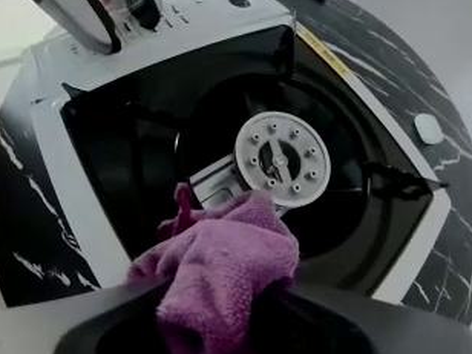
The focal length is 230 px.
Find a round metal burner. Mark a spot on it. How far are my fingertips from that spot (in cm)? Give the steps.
Where the fingertips would meet: at (202, 268), depth ~ 10.7 cm
Round metal burner: at (281, 155), depth ~ 15.5 cm
Forward = object depth - fingertip depth = 15.5 - 10.7 = 4.8 cm
Right of the fingertips ~ 5.1 cm
Down from the fingertips ~ -5.6 cm
Straight-line distance = sqrt(forward**2 + right**2 + down**2) = sqrt(4.8**2 + 5.1**2 + (-5.6)**2) = 9.0 cm
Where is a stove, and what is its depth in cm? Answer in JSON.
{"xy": [226, 101], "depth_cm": 15.4}
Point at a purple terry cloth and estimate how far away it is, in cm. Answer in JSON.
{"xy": [226, 253], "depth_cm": 8.5}
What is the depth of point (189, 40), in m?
0.174
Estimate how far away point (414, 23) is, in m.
0.575
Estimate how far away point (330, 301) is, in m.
0.067
